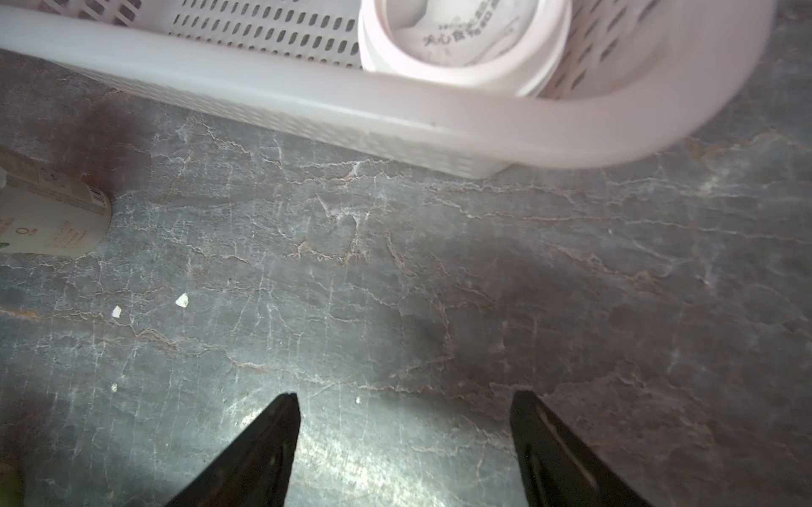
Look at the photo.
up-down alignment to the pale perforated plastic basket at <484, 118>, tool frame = 8 cm up
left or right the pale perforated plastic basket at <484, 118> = Right
